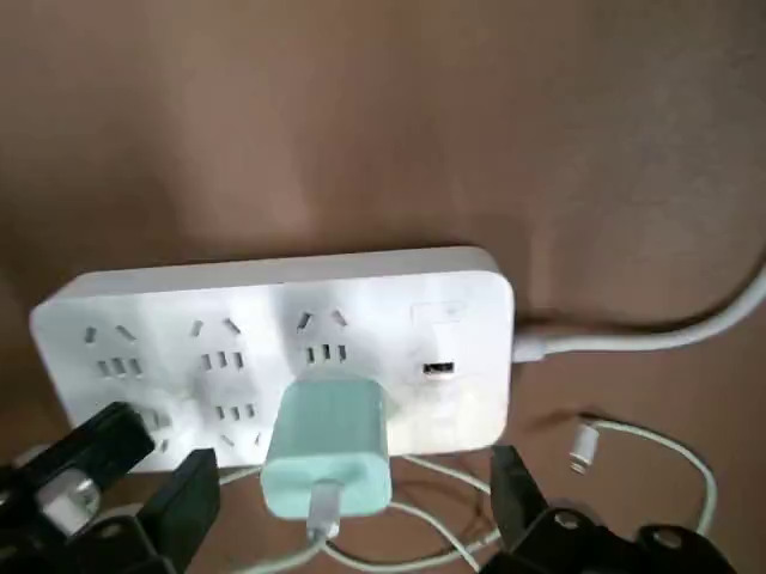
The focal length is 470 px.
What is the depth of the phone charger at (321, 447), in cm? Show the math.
Actual span ≈ 3.9 cm
Opposite edges: (269, 450), (386, 445)
Span in the image = sqrt((386 - 269)^2 + (450 - 445)^2) = 117 px
Depth = focal length * actual span / span in the image = 470 * 3.9 / 117 = 15.7 cm
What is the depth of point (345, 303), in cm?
17.2
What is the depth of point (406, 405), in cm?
19.2
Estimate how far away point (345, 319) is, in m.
0.175
